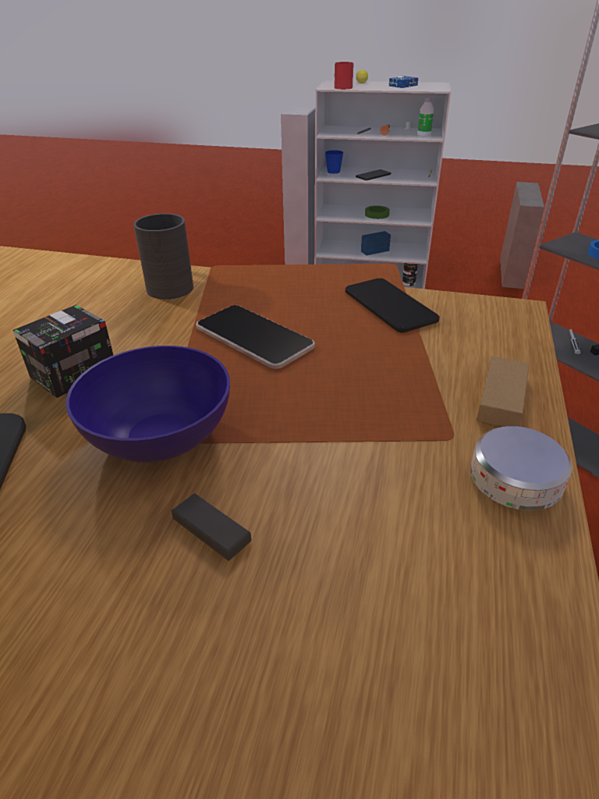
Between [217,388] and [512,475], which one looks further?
[217,388]

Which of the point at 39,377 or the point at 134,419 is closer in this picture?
the point at 134,419

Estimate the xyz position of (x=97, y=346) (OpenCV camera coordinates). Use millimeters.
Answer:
(-239, -62, 665)

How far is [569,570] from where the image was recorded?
45.6cm

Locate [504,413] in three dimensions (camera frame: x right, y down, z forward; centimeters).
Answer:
(21.5, 1.4, 59.0)

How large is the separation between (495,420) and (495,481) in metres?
0.117

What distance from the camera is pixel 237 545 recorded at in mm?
466

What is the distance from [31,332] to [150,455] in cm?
24.4

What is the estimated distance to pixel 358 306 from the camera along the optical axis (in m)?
0.820

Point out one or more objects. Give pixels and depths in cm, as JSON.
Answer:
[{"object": "mug", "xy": [164, 255], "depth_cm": 80.6}, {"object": "phone", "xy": [256, 336], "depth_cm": 73.9}]

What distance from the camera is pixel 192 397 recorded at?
0.622 m

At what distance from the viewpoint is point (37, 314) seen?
814 mm

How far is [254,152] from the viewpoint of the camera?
4.867 metres

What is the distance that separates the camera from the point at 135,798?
0.333 meters

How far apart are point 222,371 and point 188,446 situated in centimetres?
9.5

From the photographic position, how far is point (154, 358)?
0.623m

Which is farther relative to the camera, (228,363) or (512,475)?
(228,363)

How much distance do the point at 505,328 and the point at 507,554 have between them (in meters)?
0.387
